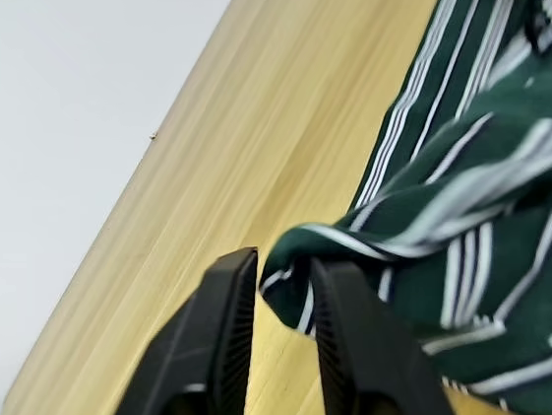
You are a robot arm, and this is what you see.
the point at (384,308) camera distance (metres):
0.06
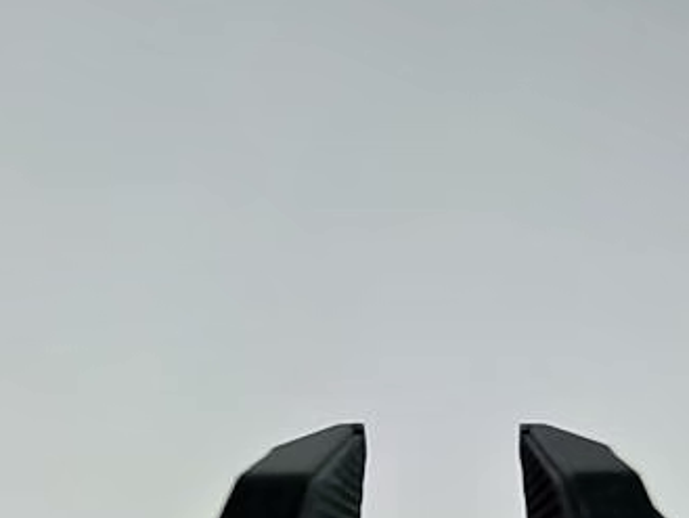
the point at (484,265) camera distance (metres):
0.69
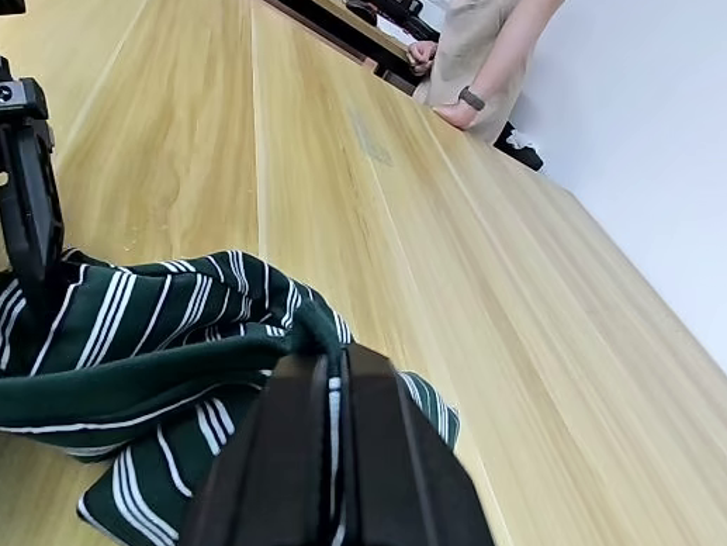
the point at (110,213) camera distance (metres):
0.26
